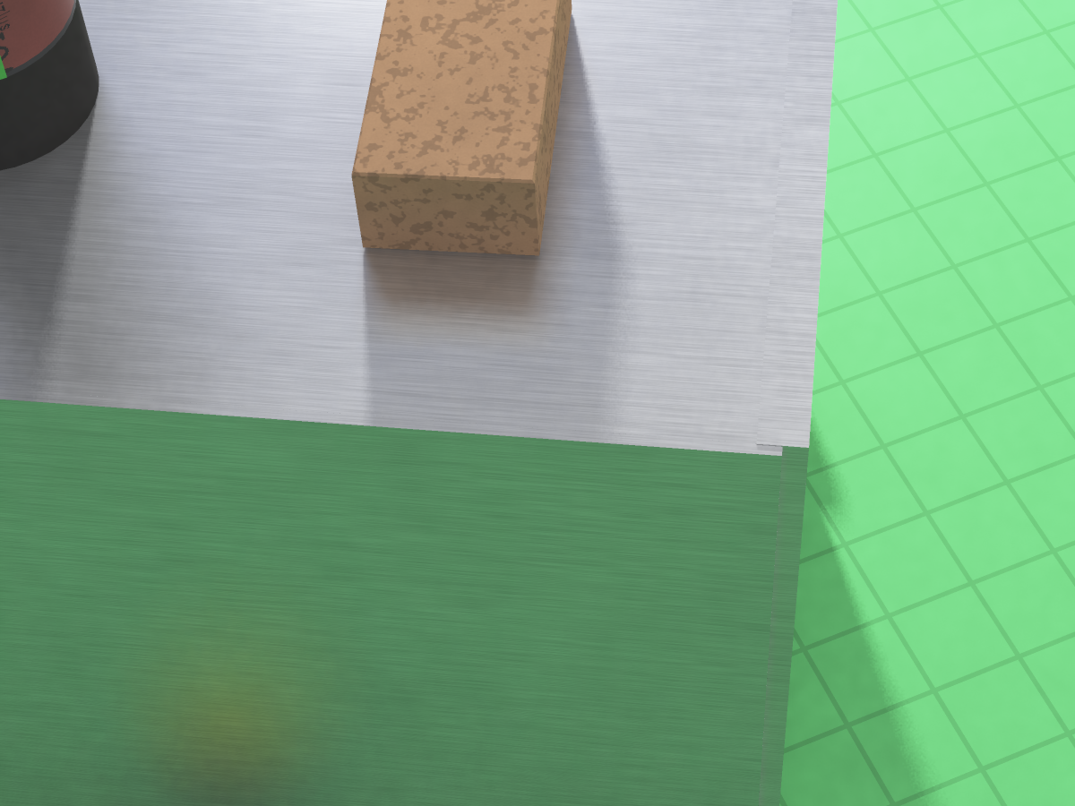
Report the depth value at the box at pixel (x=461, y=125). (Unit: cm)
74.2 centimeters
I'd like the distance from the camera to the spot at pixel (x=630, y=785). (Unit: cm)
88.3 centimeters
Determine whether the spot at pixel (x=706, y=801) or the spot at pixel (x=878, y=741) is closer to the camera.
the spot at pixel (x=706, y=801)
I'm checking: the spot at pixel (x=852, y=367) further than 63 centimeters from the camera? True or false?
true
For this image, is the spot at pixel (x=790, y=753) less than 200 centimeters away from the camera? True or false?
true
In this picture, how far from the camera is the spot at pixel (x=167, y=746), in cm?
90.4 centimeters
Depth of the spot at pixel (x=452, y=757) from the viewer, in cm?
88.2 centimeters
The box at pixel (x=461, y=125) from the spot at pixel (x=790, y=753), distance, in cm?
39.7 centimeters
